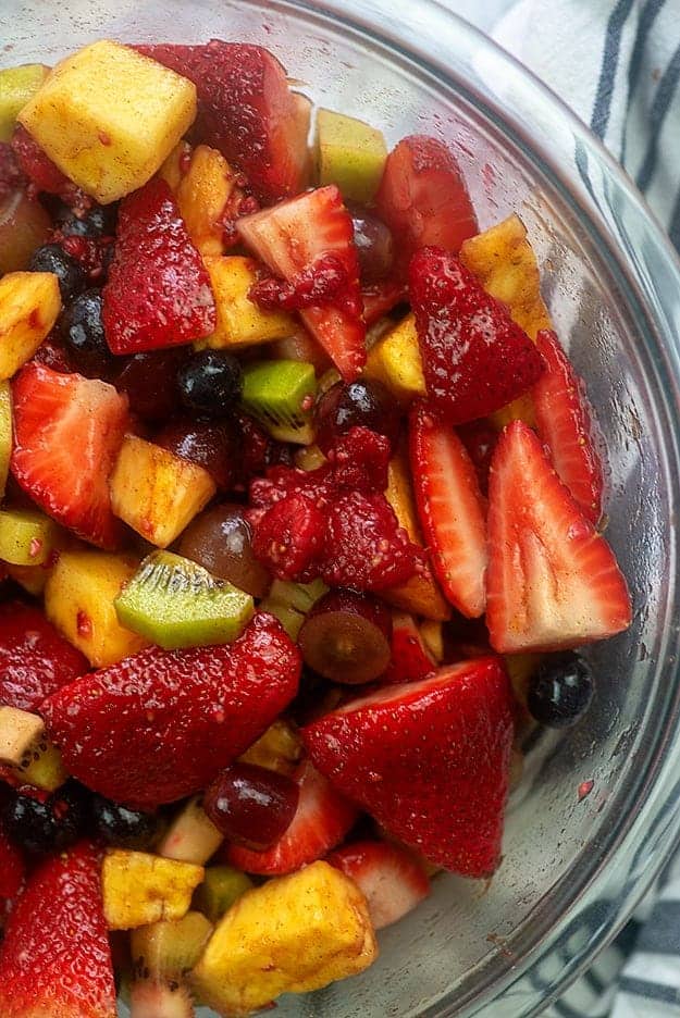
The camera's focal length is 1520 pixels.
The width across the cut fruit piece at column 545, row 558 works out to 0.021 m.
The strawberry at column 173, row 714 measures 0.025 m across.
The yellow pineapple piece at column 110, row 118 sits 0.248 m from the camera.
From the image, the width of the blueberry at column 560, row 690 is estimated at 0.013 m.
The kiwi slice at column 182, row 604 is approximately 0.015 m in width.
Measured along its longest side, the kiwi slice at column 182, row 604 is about 0.022 m.
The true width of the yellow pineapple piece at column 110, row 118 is 0.026 m.
